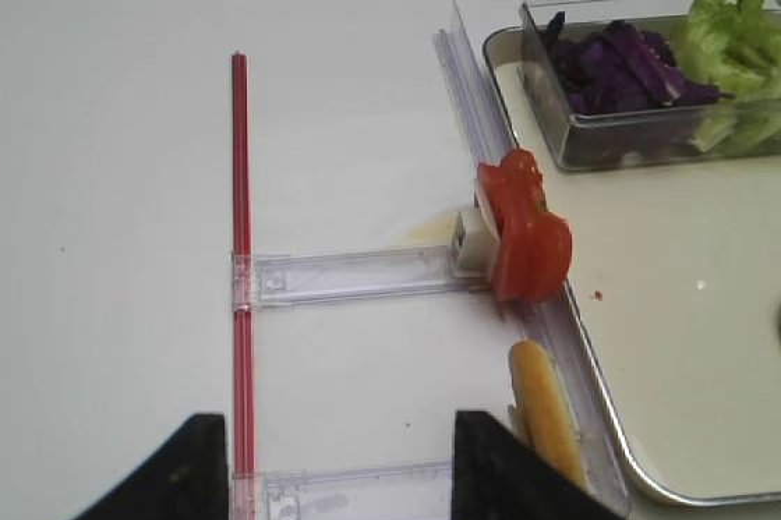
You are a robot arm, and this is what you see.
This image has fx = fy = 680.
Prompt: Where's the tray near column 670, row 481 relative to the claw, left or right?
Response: right

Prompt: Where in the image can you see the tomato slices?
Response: column 527, row 241

